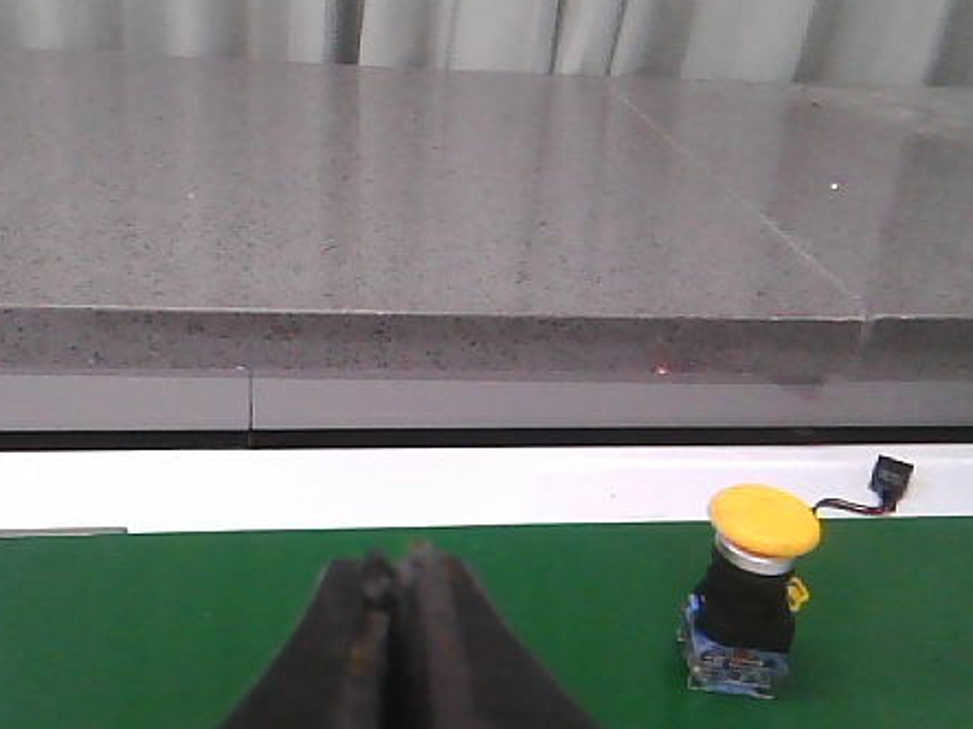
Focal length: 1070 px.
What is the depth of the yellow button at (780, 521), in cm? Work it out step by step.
Actual size ≈ 3.7 cm
Endpoints: (712, 521), (818, 521)
Size in the image = 818 − 712 = 106 px
Distance from the camera = focal length × actual size ÷ size in the image = 1070 × 3.7 ÷ 106 = 37.3 cm
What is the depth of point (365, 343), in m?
0.627
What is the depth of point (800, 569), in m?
0.471
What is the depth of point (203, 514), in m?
0.597
